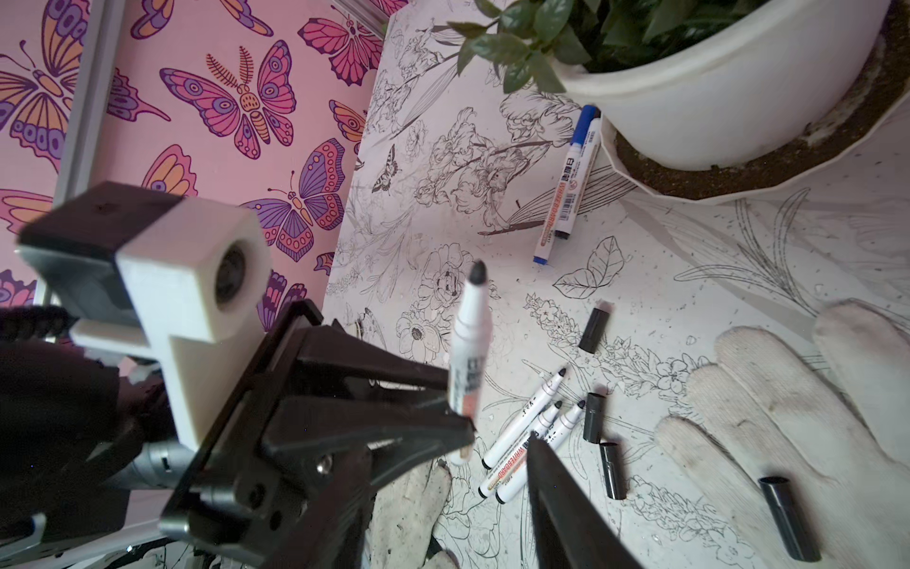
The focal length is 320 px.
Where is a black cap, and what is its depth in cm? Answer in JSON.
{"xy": [598, 318], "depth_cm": 26.1}
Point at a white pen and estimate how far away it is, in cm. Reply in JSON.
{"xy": [545, 394], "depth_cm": 28.4}
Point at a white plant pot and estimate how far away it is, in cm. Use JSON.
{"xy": [718, 103], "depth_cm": 16.0}
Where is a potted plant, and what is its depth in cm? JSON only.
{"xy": [659, 68], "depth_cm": 13.1}
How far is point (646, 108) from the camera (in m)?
0.170
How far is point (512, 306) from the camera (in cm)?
33.6
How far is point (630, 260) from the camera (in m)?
0.261
